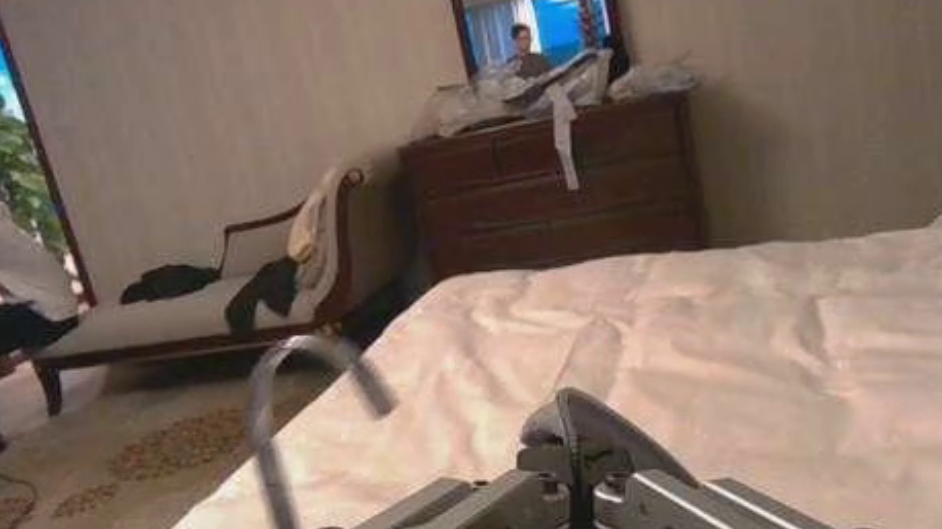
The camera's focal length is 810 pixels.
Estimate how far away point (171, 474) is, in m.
2.796
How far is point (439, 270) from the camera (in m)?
3.415
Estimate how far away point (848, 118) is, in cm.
339.0
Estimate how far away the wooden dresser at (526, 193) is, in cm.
330.3
